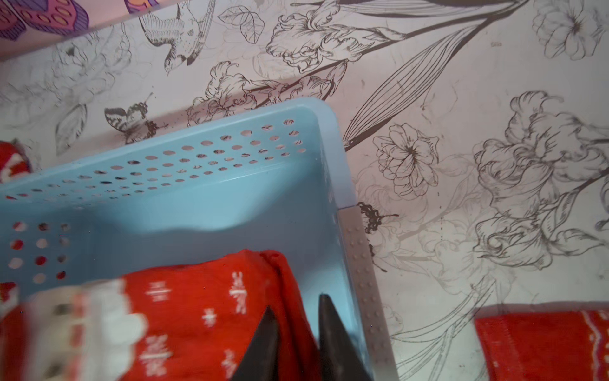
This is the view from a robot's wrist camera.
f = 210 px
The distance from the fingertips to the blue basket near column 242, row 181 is 0.142 m.
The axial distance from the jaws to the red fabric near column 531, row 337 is 0.028 m.
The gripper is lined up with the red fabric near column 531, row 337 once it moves 0.161 m to the right and 0.066 m down.
